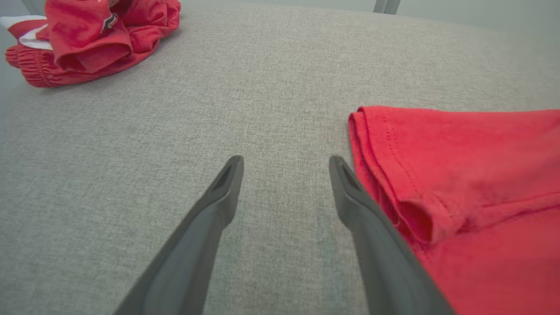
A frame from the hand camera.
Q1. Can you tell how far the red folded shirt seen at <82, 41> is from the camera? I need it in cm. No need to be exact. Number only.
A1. 17

